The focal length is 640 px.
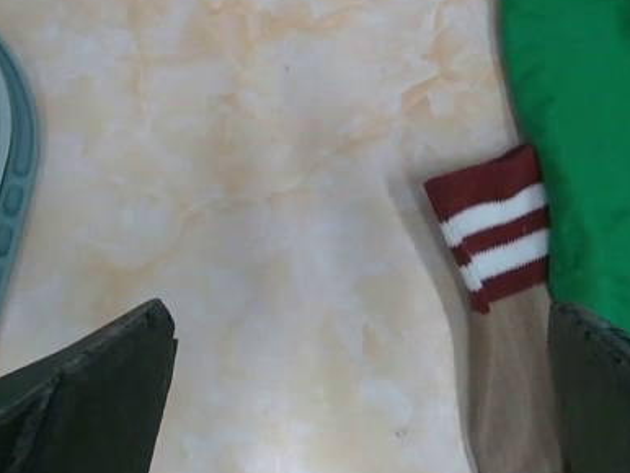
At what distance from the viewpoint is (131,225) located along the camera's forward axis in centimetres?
24.9

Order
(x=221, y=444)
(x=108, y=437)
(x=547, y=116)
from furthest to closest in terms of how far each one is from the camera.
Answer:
(x=547, y=116) → (x=221, y=444) → (x=108, y=437)

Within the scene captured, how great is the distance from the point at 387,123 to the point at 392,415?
121mm

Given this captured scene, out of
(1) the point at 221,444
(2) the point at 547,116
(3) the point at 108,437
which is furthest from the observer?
(2) the point at 547,116

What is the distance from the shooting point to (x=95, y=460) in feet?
0.358

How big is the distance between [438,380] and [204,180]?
0.410 ft

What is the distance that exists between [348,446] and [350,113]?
136 mm

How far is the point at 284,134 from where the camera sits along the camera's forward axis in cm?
26.2

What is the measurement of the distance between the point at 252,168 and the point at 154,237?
47mm

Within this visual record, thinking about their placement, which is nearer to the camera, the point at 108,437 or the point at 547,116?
the point at 108,437

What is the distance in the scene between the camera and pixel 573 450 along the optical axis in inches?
5.01

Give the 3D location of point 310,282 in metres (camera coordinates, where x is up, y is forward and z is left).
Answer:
(-0.019, 0.257, 0.001)

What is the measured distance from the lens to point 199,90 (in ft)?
0.850

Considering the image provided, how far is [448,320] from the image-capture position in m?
0.264

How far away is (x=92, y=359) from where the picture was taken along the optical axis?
109 millimetres

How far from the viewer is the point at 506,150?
277 mm

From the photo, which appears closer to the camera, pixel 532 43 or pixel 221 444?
pixel 221 444

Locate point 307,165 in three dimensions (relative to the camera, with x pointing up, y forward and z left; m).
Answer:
(0.029, 0.263, 0.003)

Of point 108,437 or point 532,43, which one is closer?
point 108,437

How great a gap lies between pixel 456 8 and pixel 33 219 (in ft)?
0.645

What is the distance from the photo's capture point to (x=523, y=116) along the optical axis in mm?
271

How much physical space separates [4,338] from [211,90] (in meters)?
0.121

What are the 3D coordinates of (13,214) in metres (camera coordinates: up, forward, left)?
(0.008, 0.236, 0.108)
